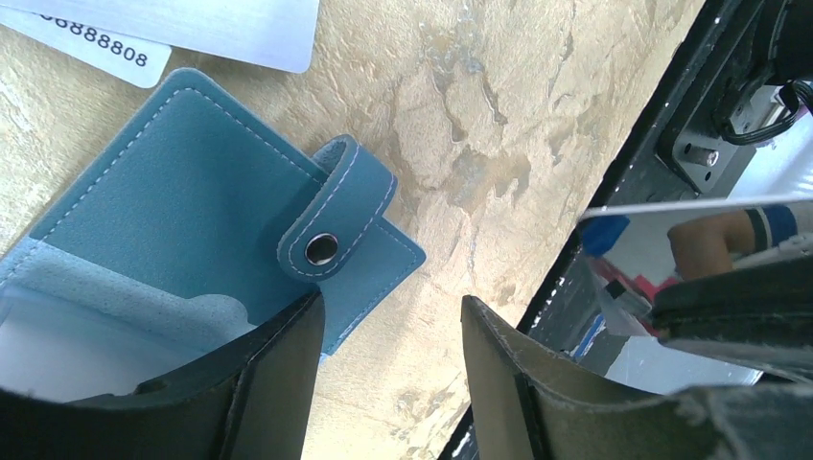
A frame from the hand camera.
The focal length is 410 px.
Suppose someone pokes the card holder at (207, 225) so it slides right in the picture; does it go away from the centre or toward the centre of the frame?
Toward the centre.
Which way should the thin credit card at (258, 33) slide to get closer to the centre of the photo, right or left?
Right.
